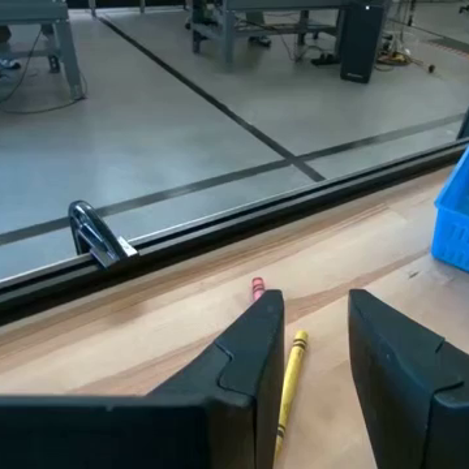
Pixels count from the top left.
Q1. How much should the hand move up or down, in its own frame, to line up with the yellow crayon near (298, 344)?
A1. 105 mm down

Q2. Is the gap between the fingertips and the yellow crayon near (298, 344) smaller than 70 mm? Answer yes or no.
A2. no

